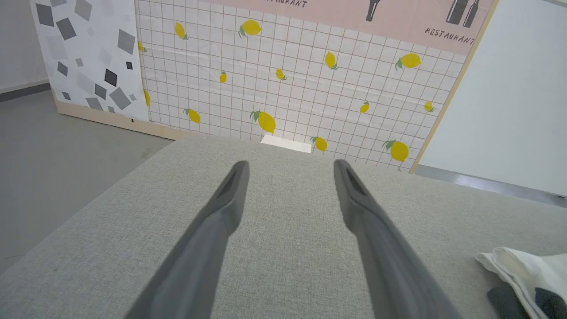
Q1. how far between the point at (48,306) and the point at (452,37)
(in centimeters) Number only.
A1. 110.3

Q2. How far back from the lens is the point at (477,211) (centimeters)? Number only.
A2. 36.6

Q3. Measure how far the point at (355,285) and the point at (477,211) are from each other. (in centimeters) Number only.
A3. 30.3

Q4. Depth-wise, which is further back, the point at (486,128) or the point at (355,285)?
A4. point at (486,128)

